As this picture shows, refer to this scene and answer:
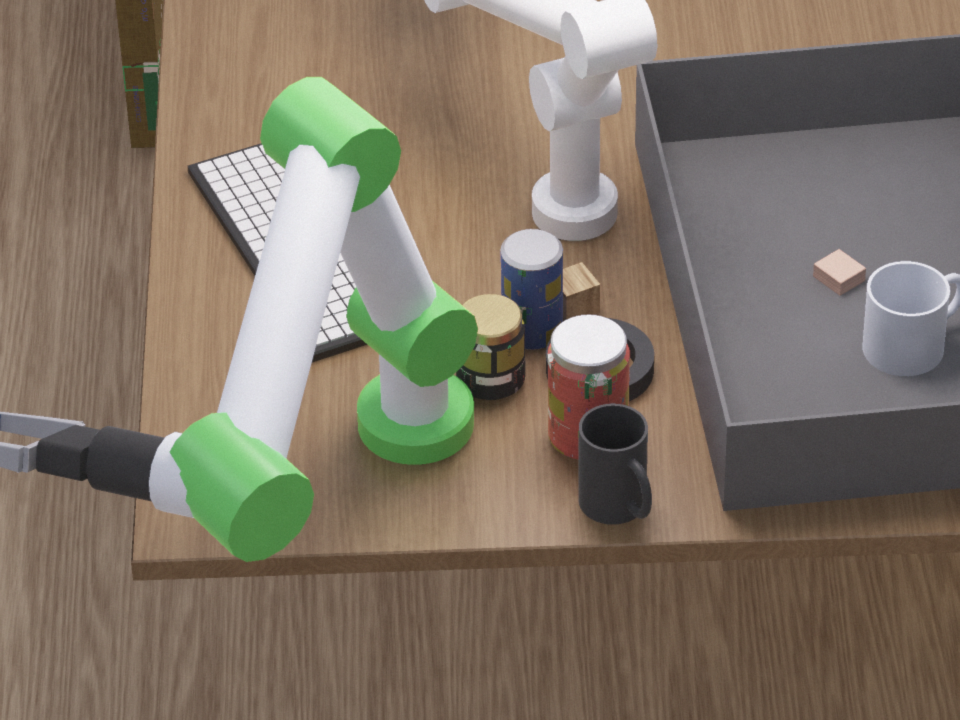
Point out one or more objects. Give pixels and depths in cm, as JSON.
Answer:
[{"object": "jar", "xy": [584, 375], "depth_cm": 354.0}, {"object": "mug", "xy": [907, 317], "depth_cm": 364.9}]

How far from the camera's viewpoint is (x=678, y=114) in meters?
3.976

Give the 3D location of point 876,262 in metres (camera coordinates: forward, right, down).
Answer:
(3.842, 0.438, -0.108)

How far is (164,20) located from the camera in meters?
4.193

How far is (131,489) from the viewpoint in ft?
10.177

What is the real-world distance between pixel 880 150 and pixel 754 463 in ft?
1.979

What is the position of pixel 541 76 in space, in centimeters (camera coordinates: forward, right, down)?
(376.2, 6.7, -30.7)

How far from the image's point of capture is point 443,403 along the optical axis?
3617mm

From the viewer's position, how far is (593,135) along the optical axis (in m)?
3.810

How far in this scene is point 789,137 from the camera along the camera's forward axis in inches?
157.69

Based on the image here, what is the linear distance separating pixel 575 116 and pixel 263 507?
878mm

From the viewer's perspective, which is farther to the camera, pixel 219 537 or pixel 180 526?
pixel 180 526

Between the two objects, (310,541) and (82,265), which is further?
(82,265)

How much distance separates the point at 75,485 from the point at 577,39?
3.947 ft

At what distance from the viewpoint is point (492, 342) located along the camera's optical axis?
363.3 centimetres

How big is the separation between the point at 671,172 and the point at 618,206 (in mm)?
83

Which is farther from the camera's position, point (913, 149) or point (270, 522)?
point (913, 149)

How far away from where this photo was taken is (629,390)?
3.677 m
